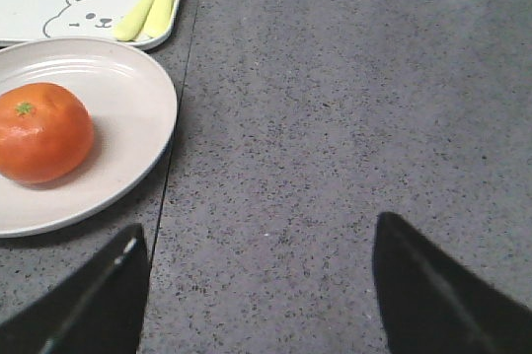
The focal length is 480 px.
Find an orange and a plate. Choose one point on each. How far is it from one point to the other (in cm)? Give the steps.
Orange: pixel (37, 135), depth ≈ 31.3 cm
Plate: pixel (124, 88), depth ≈ 41.3 cm
Offset in the image plane ≈ 4.7 cm
Depth offset = 41.3 - 31.3 = 10.0 cm
Total distance = √(offset in the image plane² + depth offset²) = √(4.7² + 10.0²) = 11.0 cm
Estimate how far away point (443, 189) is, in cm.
34.8
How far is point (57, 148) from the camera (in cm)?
32.0
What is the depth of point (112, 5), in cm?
50.7
